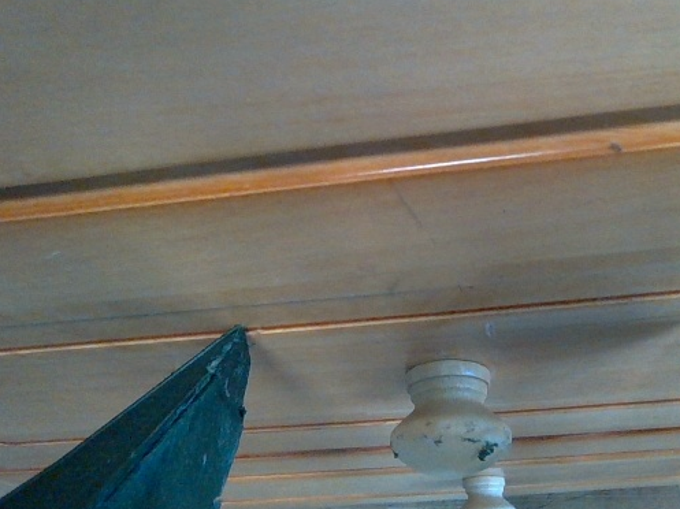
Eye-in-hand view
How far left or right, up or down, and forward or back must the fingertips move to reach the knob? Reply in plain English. The displacement from the fingertips to the knob in the end-effector frame is 1 mm left, 16 mm down and 5 mm back.
